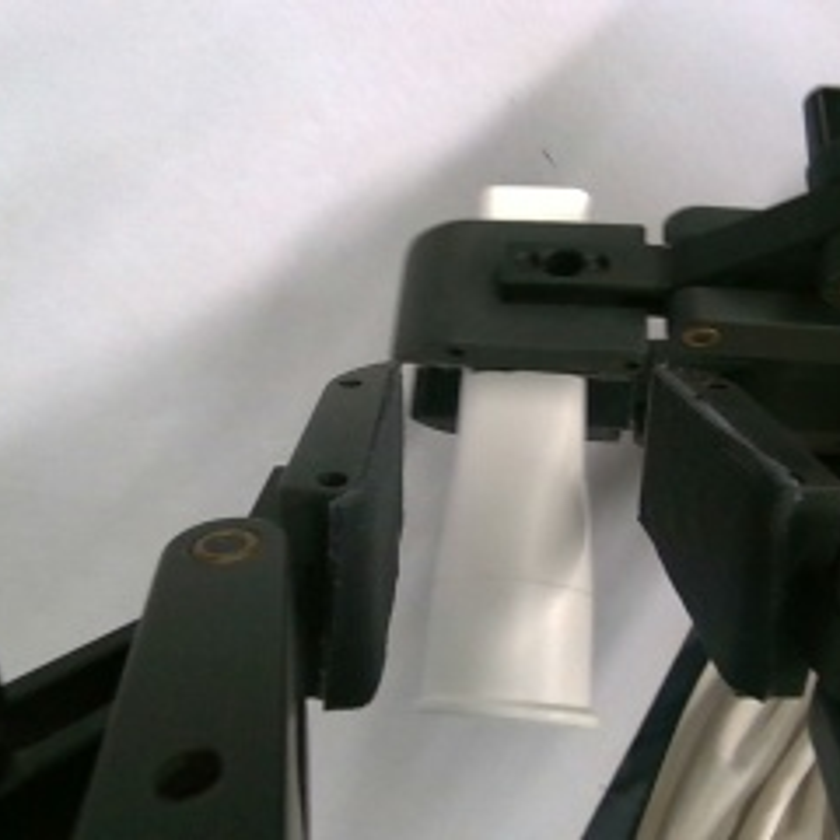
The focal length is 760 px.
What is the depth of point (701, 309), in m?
0.107
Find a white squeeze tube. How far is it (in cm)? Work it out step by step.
Position in the image: (512, 586)
Edge pixels: (443, 538), (589, 552)
Apparent span = sqrt((589 - 443)**2 + (552 - 538)**2) = 147 px
Actual span ~ 1.9 cm
Distance = focal length * actual span / apparent span = 760 * 1.9 / 147 = 9.8 cm
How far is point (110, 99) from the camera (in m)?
0.156
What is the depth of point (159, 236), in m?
0.156
